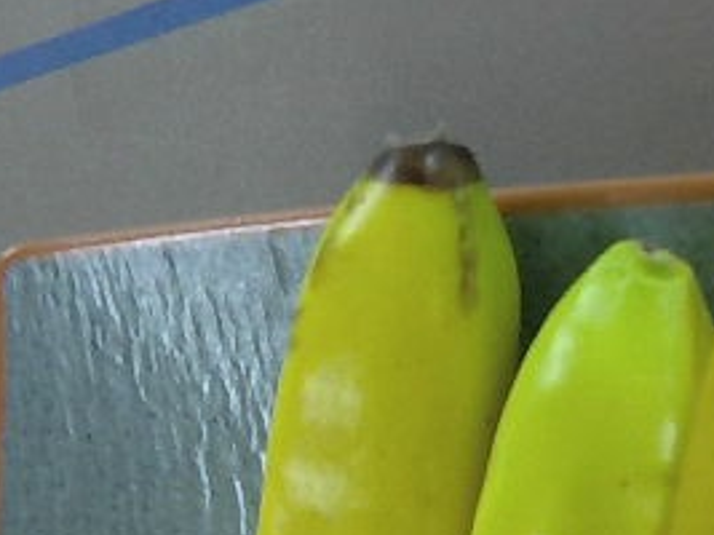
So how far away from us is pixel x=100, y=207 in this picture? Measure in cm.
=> Around 34.0 cm
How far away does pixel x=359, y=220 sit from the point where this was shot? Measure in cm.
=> Around 19.0 cm
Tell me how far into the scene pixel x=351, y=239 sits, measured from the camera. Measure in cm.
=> Around 19.1 cm
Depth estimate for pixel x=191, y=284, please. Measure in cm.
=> Around 23.7 cm
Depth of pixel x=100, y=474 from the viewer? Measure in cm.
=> Around 24.4 cm
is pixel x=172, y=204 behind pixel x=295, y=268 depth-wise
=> Yes
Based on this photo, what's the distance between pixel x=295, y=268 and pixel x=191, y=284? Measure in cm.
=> Around 2.2 cm
